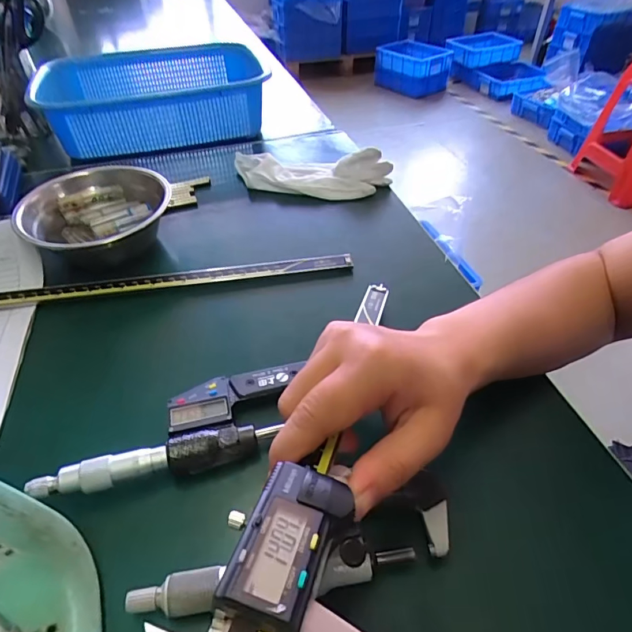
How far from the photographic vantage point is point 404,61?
2.45 meters

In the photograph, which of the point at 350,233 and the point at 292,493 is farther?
the point at 350,233

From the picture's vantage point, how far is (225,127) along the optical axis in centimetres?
55.1

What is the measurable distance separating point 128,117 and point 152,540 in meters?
0.44

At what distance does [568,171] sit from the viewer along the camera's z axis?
1853 mm

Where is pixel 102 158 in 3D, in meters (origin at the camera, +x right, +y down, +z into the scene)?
(-0.249, -0.184, 0.523)

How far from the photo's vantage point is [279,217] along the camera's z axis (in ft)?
1.57

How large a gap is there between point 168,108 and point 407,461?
479 millimetres

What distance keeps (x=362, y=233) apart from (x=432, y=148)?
1987 millimetres

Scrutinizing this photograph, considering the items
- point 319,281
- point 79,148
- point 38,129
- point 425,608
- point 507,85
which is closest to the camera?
point 425,608

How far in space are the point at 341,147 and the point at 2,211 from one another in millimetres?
385

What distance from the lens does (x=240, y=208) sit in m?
0.48

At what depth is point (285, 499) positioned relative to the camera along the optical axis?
17.2 centimetres

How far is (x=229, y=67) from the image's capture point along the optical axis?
1.958 feet

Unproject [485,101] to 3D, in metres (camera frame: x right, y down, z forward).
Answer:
(0.923, -1.169, 2.445)

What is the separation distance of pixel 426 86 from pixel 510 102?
1.592ft

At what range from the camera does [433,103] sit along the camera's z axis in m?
2.48

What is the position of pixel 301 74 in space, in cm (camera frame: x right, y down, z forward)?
(-8.3, -136.0, 252.6)

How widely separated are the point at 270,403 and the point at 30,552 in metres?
0.15

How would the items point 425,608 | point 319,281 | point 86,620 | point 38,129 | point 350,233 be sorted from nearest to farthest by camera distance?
point 86,620 → point 425,608 → point 319,281 → point 350,233 → point 38,129

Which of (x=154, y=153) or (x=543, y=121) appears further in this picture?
(x=543, y=121)

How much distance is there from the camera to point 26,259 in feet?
1.24

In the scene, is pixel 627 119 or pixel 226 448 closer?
pixel 226 448
